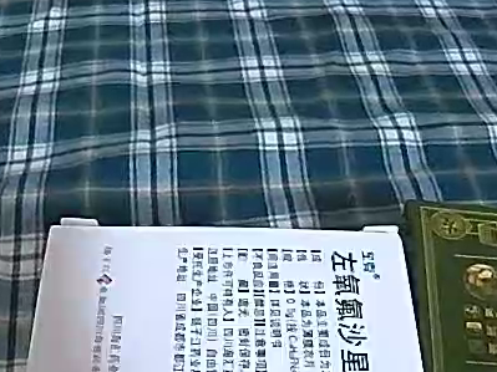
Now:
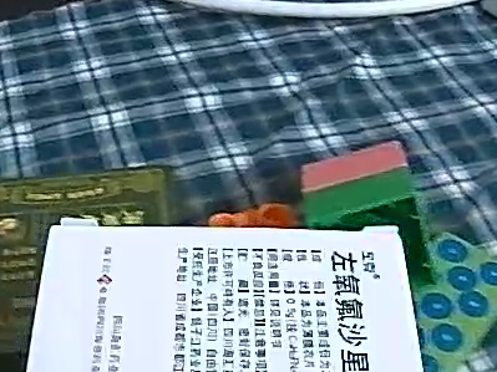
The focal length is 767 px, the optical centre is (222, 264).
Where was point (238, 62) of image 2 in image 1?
out of view
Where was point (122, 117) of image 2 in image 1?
out of view
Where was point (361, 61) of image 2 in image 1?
out of view
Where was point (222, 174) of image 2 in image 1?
out of view
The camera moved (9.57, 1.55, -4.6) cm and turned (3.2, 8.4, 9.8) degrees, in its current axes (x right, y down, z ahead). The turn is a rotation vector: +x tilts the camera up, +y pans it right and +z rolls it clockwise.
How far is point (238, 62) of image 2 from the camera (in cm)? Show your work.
In image 1: out of view, so can't triangulate
Depth ≈ 33.1 cm
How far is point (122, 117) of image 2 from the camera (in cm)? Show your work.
In image 1: out of view, so can't triangulate
Depth ≈ 30.0 cm
